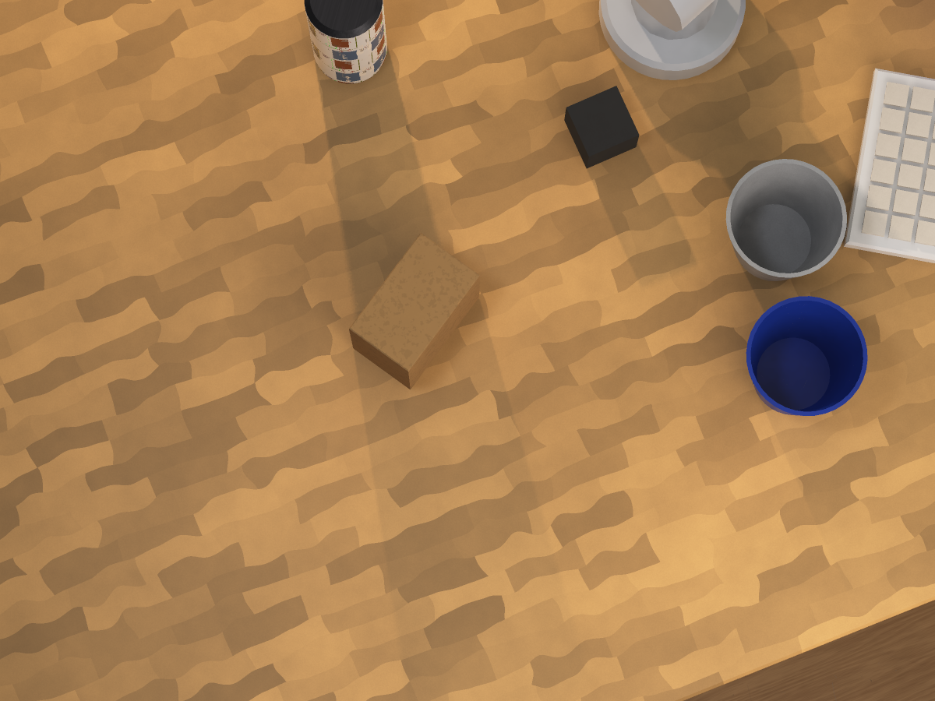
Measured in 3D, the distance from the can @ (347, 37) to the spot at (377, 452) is 0.30m.
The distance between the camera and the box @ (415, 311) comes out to 2.03m.
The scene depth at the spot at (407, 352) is 2.02m.
